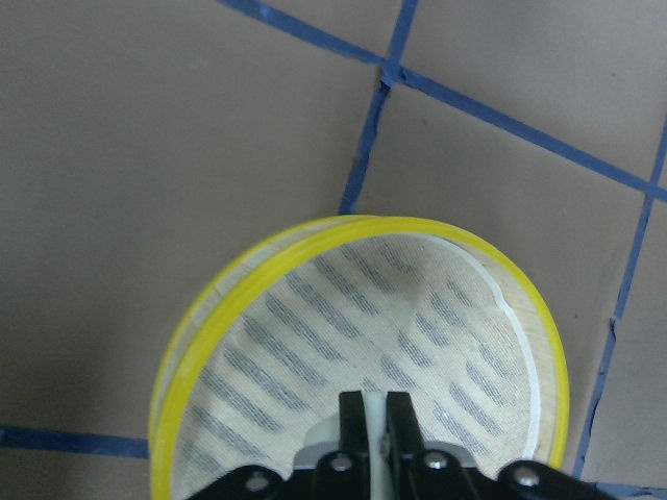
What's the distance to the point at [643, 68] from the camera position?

about 36.2 cm

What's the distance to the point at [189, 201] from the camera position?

about 25.0 cm

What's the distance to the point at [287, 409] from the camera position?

about 25.5 cm

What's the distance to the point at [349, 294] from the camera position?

about 26.1 cm

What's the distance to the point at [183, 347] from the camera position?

about 21.8 cm

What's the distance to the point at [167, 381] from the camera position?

about 21.4 cm

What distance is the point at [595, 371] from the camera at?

about 36.8 cm

